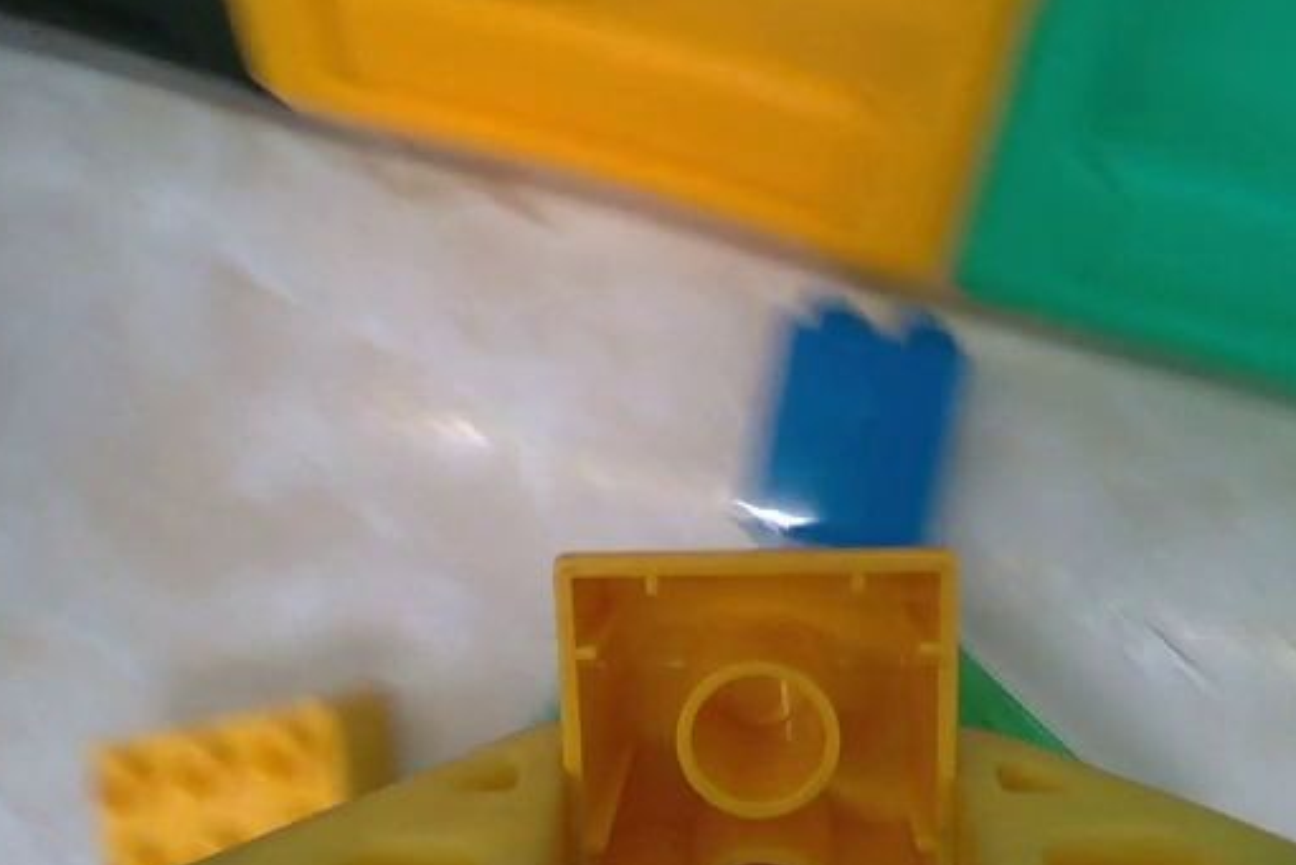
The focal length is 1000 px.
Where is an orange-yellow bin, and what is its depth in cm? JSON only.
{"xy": [564, 29], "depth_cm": 14.9}
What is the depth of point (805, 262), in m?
0.188
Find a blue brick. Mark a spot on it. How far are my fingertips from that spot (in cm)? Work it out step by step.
Where the fingertips would meet: at (745, 783), depth ≈ 9.3 cm
Blue brick: at (863, 424), depth ≈ 16.8 cm
Ahead = object depth − fingertip depth = 16.8 − 9.3 = 7.5 cm
Right of the fingertips ≈ 2.0 cm
Down from the fingertips ≈ -3.2 cm
Straight-line distance = √(ahead² + right² + down²) = √(7.5² + 2.0² + (-3.2)²) = 8.4 cm
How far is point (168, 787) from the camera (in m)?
0.175
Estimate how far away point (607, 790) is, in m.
0.083
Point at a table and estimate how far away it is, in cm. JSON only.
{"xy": [310, 447], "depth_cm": 19.9}
